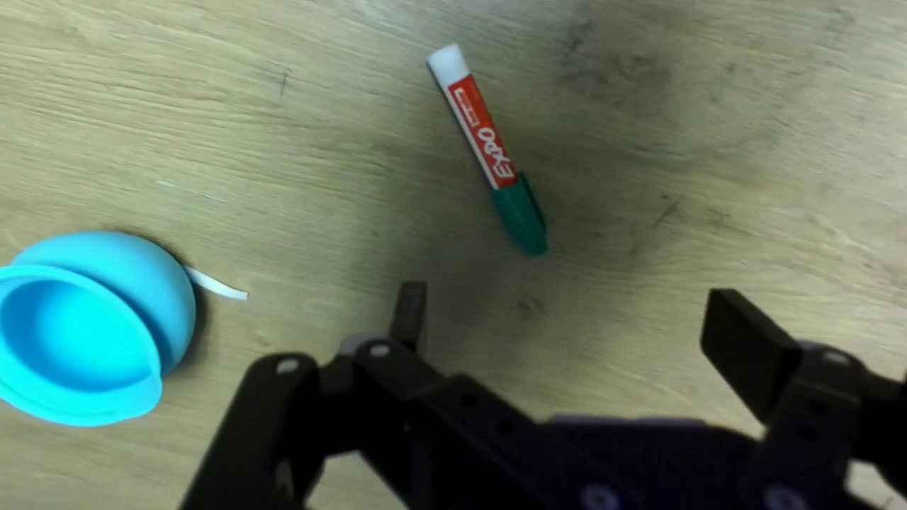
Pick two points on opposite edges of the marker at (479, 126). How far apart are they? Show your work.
Actual span ~ 13.4 cm
Edges: (443, 48), (540, 254)
Apparent span = sqrt((540 - 443)**2 + (254 - 48)**2) = 228 px
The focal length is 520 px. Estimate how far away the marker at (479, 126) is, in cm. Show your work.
Depth = focal length * actual span / apparent span = 520 * 13.4 / 228 = 30.6 cm
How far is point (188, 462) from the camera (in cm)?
41.0
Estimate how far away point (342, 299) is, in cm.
35.1
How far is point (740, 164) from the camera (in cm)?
31.6
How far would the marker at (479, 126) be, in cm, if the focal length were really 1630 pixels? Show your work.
Depth = focal length * actual span / apparent span = 1630 * 13.4 / 228 = 95.8 cm
